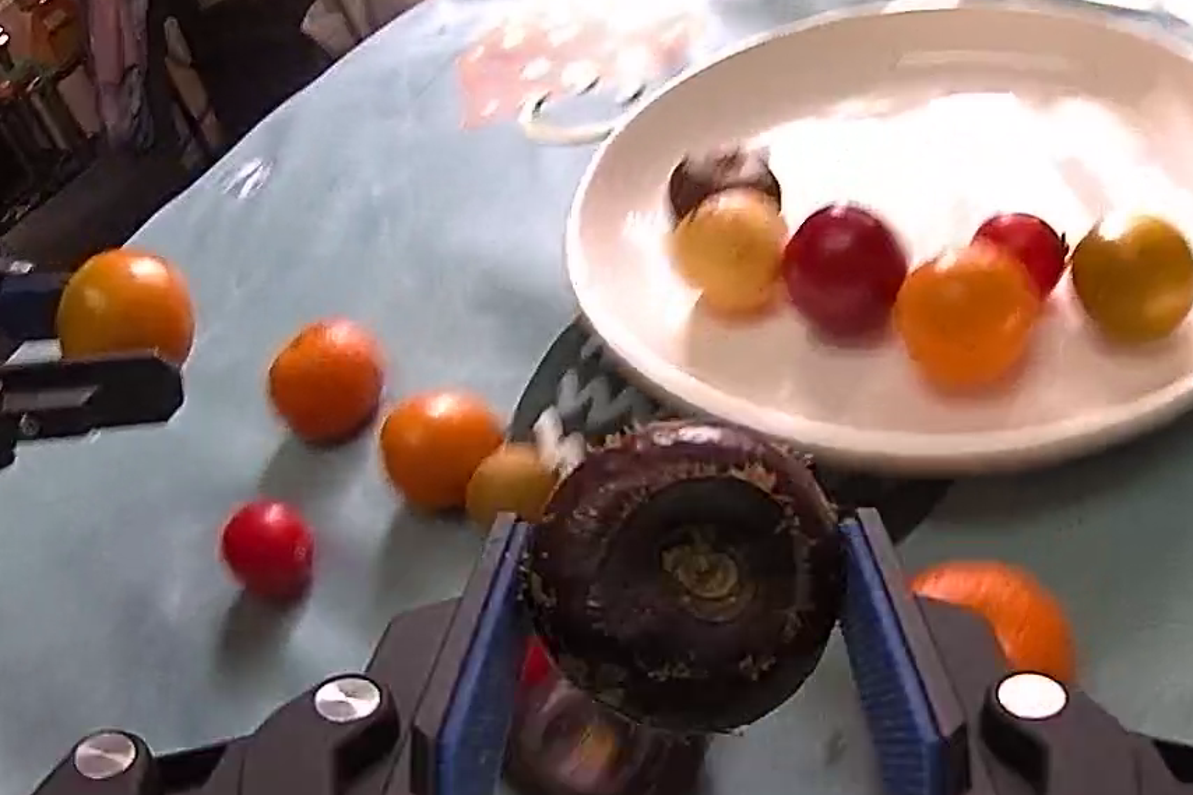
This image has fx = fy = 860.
(1) Ignoring how they appear in the image, which is smaller: the dark purple round fruit at column 685, row 556 or the red tomato at column 266, row 538?
Solution: red tomato
(2) quick one: does the white plate at column 940, row 115 move right or left to get to the dark purple round fruit at column 685, row 556?
Solution: left
(3) Horizontal direction for moving the dark purple round fruit at column 685, row 556 to the red tomato at column 266, row 538? (left/right)
Solution: left
